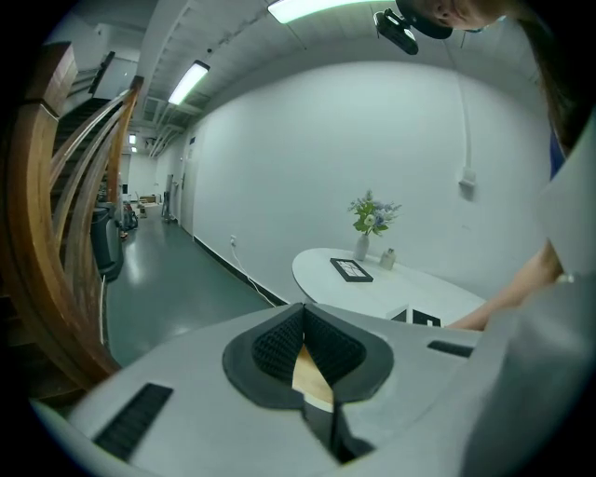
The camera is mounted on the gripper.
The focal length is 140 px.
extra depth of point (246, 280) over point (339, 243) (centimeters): 53.5
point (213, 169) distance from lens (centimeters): 155.4
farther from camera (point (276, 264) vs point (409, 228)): point (276, 264)
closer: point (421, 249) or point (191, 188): point (421, 249)
